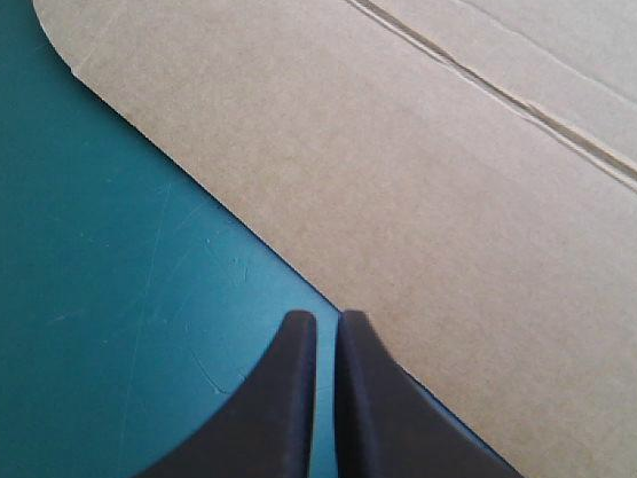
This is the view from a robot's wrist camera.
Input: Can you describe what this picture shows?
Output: A flat piece of brown cardboard with a crease lies on a scratched dark teal surface, with two dark gripper fingers reaching in from the bottom.
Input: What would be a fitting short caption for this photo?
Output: Gripper above cardboard on a teal surface
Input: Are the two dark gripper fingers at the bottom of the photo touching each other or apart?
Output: They are slightly apart, with a narrow gap between them.
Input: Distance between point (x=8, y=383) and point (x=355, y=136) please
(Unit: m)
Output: My estimate is 0.167 metres.
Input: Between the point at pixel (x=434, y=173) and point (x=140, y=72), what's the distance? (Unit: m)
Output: Approximately 0.142 metres.
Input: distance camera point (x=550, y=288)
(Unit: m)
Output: That's 0.215 metres.
